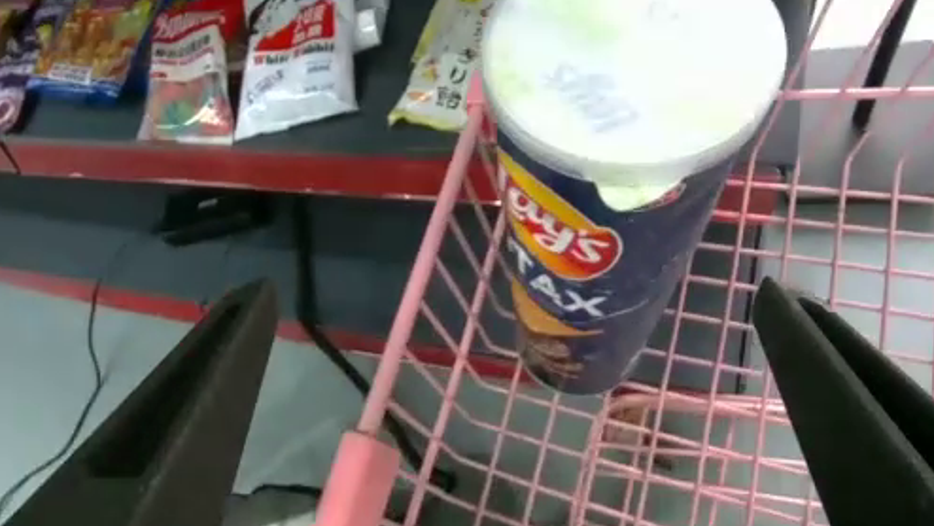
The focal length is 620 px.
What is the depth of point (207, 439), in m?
0.089
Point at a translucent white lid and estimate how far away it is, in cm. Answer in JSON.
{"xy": [632, 65], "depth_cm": 13.7}
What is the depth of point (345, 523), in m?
0.203
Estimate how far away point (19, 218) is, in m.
1.306
